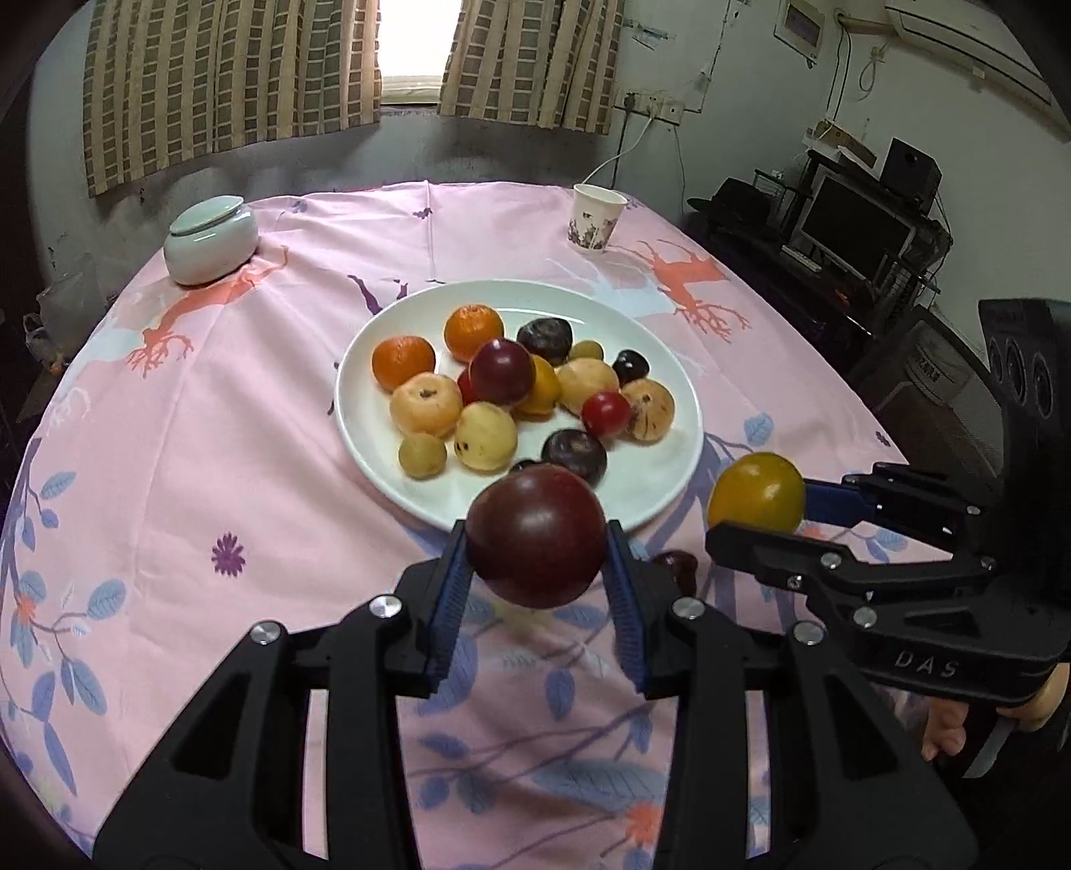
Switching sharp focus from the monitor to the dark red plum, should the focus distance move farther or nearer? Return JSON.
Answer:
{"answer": "nearer"}
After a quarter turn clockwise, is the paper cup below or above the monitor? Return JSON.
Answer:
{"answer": "above"}
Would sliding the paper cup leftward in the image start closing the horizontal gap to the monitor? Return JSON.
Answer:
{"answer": "no"}
